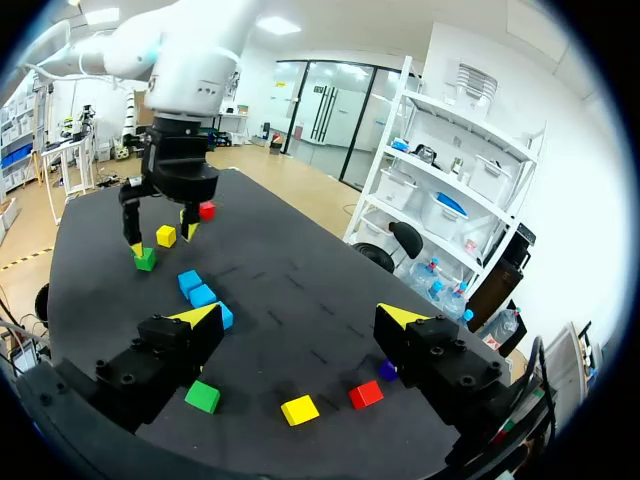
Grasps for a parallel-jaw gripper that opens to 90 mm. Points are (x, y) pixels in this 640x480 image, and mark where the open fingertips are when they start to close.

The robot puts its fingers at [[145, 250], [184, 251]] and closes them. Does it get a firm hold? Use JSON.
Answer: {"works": false, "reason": "misses"}

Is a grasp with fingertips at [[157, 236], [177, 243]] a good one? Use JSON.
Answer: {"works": true}

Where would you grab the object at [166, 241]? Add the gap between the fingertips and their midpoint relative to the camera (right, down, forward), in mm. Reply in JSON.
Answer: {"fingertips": [[154, 236], [180, 243]], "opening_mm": 66, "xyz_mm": [-281, 14, 360]}

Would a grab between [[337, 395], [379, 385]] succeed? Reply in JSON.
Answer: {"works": true}

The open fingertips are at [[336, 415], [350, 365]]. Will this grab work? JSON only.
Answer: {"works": false, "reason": "slips"}

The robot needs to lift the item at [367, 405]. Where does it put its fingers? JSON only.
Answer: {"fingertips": [[338, 404], [384, 392]]}

